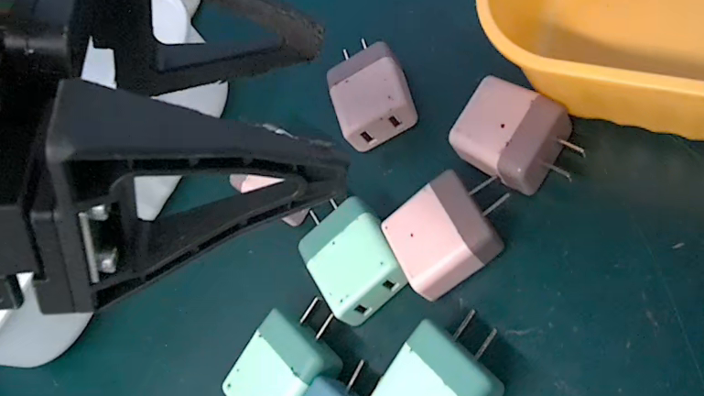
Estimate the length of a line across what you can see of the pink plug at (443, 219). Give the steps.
Actual span ≈ 4.6 cm
Edge pixels: (420, 189), (481, 269)
Span in pixels = √((481 − 420)² + (269 − 189)²) = 101 px
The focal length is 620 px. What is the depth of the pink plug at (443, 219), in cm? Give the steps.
Depth = focal length × actual span / span in pixels = 620 × 4.6 / 101 = 28.2 cm
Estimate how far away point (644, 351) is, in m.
0.257
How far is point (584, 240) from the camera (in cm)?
28.8
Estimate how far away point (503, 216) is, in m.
0.310
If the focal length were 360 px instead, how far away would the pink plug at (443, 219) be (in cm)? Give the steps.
Depth = focal length × actual span / span in pixels = 360 × 4.6 / 101 = 16.4 cm
